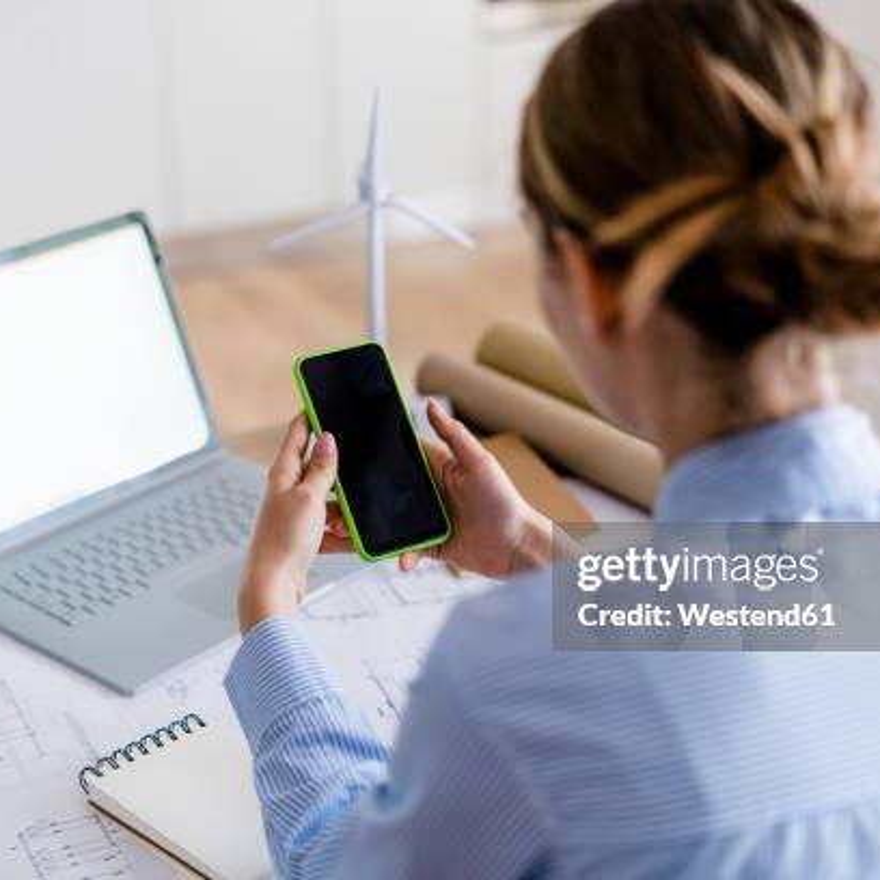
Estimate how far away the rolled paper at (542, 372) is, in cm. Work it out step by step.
Opposite edges: (474, 356), (596, 410)
Physical size ≈ 10.8 cm
Size in the image = sqrt((596 - 474)^2 + (410 - 356)^2) = 133 px
Focal length ≈ 3100 px
Distance from the camera = focal length * physical size / size in the image = 3100 * 10.8 / 133 = 251.7 cm
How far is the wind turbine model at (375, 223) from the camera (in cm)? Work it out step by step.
Opposite edges: (380, 122), (271, 247)
Physical size ≈ 12.7 cm
Size in the image = sqrt((380 - 271)^2 + (247 - 122)^2) = 166 px
Distance from the camera = focal length * physical size / size in the image = 3100 * 12.7 / 166 = 237.2 cm
